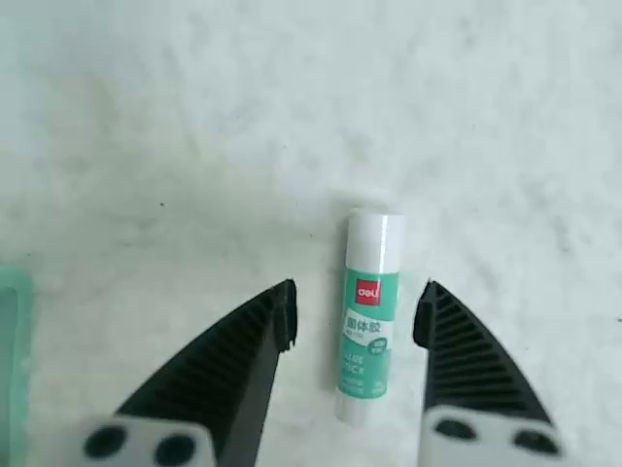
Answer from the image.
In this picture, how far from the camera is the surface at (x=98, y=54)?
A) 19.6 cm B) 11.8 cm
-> A) 19.6 cm
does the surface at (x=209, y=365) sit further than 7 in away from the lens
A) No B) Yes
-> A) No
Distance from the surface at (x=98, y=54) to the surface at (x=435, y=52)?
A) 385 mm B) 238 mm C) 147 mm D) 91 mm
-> C) 147 mm
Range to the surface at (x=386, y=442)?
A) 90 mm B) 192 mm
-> B) 192 mm
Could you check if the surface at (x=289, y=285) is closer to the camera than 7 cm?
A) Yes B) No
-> B) No
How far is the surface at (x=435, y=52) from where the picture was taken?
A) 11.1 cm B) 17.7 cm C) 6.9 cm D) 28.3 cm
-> B) 17.7 cm
